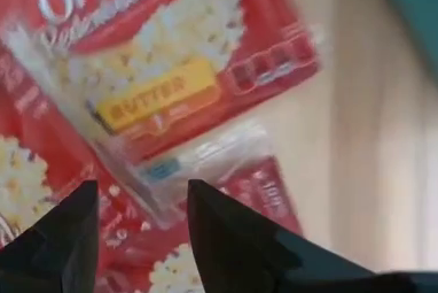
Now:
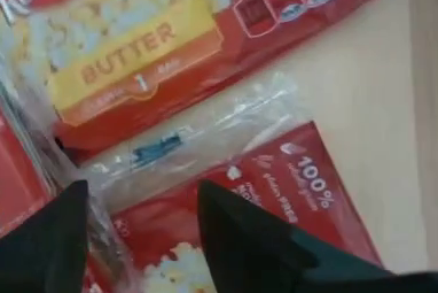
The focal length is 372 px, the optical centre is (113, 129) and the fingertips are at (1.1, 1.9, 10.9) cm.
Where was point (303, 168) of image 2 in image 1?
[267, 189]
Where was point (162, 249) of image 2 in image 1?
[167, 249]
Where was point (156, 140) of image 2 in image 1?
[162, 164]
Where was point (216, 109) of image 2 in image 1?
[208, 144]
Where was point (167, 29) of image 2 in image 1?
[180, 82]
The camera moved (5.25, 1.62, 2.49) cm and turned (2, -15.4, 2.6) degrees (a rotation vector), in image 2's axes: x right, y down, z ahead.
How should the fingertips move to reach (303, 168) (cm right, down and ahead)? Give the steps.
In image 1: (267, 189)
Lens distortion: small
With the camera's turn undone = (267, 189) rotated by (-2, 15.4, -2.6) degrees = (408, 203)
Parallax in x = 408 - 303 = 105 px
Pixels from centre = 408 - 113 = 295 px
Depth = (focal length × move right - pixels from centre × move ahead) / parallax = (372 × 5.25 - 295 × 2.49) / 105 = (1953 - 734.55) / 105 = 1218.45 / 105 = 11.6 cm
Right of the camera = (x - centre x) × depth / focal length = (303 - 113) × 11.6 / 372 = 5.9 cm
Down from the camera = (y - centre y) × depth / focal length = (168 - 129) × 11.6 / 372 = 1.2 cm
From the fingertips = (right, down, depth) - fingertips = (5.9, 1.2, 11.6) - (1.1, 1.9, 10.9) = (4.8, -0.7, 0.7) cm
Between the fingers? maybe
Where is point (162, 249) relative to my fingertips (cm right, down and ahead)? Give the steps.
In image 1: (167, 249)
Lens distortion: small
With the camera's turn undone = (167, 249) rotated by (-2, 15.4, -2.6) degrees = (284, 269)
Parallax in x = 284 - 162 = 122 px
Pixels from centre = 284 - 113 = 171 px
Depth = (focal length × move right - pixels from centre × move ahead) / parallax = (372 × 5.25 - 171 × 2.49) / 122 = (1953 - 425.79) / 122 = 1527.21 / 122 = 12.5 cm
Right of the camera = (x - centre x) × depth / focal length = (162 - 113) × 12.5 / 372 = 1.6 cm
Down from the camera = (y - centre y) × depth / focal length = (249 - 129) × 12.5 / 372 = 4.0 cm
From the fingertips = (right, down, depth) - fingertips = (1.6, 4.0, 12.5) - (1.1, 1.9, 10.9) = (0.5, 2.1, 1.6) cm
Between the fingers? no
